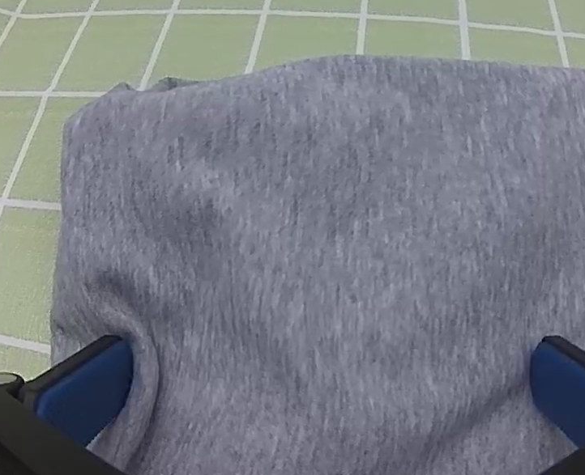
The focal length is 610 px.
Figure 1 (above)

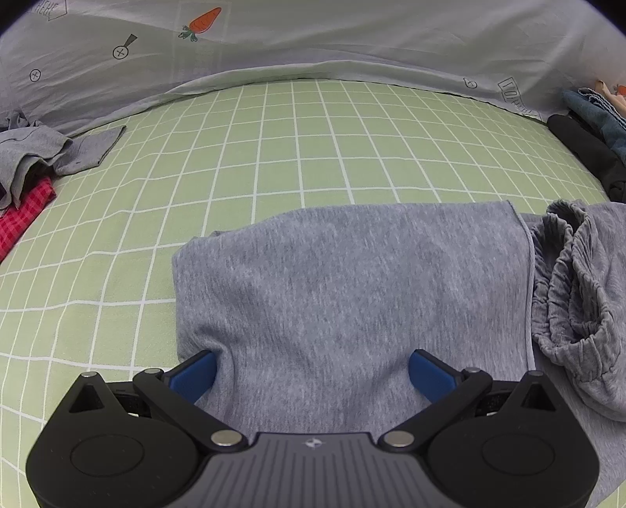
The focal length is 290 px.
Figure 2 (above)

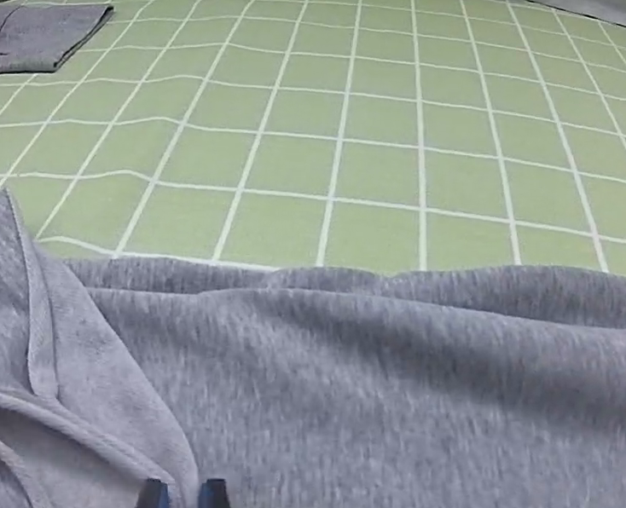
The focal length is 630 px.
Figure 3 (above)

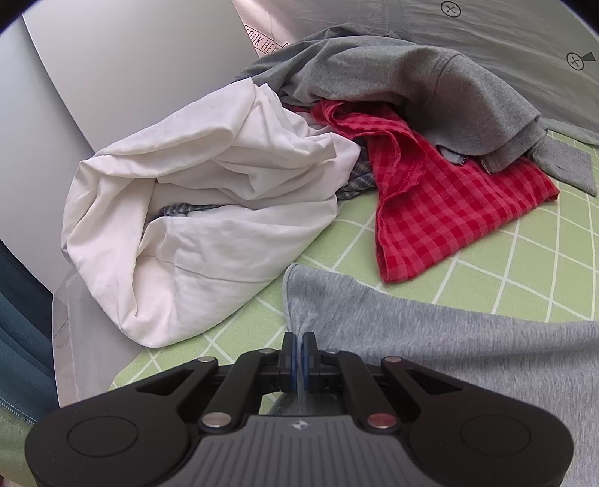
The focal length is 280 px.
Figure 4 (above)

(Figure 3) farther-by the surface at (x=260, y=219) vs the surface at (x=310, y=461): 3 inches.
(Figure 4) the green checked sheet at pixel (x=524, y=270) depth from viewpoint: 6 inches.
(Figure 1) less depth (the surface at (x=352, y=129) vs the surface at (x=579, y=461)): The surface at (x=579, y=461).
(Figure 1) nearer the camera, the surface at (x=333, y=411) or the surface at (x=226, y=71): The surface at (x=333, y=411).
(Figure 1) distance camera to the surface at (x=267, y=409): 6 inches.
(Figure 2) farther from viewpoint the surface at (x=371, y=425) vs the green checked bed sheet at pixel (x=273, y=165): The green checked bed sheet at pixel (x=273, y=165).
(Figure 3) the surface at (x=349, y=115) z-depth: 12 inches.
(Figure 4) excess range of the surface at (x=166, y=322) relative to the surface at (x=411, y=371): 5 inches.
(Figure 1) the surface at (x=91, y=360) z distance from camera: 5 inches.
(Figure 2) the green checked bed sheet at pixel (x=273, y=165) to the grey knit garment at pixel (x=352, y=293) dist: 6 inches.
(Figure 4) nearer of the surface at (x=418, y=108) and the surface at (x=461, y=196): The surface at (x=461, y=196).
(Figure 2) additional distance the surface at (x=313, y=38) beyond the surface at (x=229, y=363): 7 inches.
